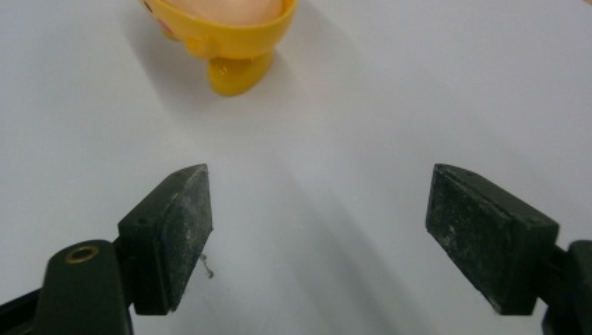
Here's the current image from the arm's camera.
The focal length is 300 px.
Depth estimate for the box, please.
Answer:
box not visible
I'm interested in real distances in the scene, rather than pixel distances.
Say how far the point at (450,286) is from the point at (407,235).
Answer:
about 27 mm
